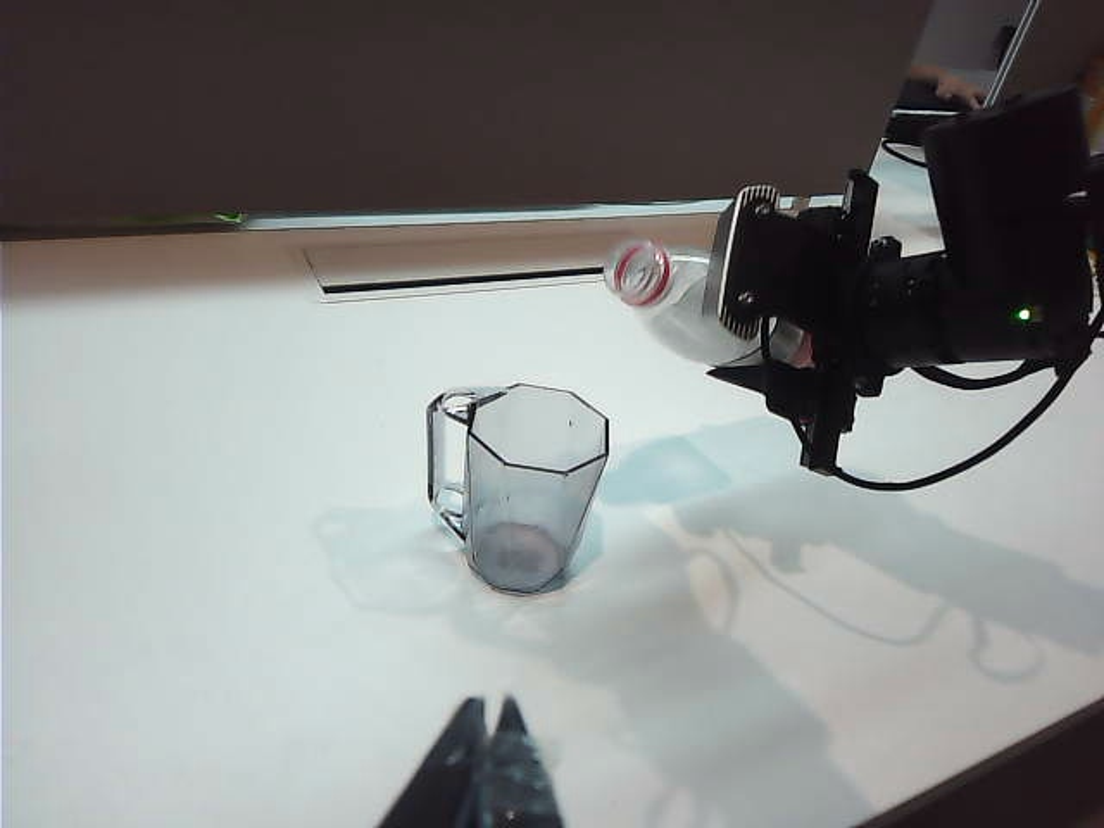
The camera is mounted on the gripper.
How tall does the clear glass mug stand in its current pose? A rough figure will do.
~10 cm

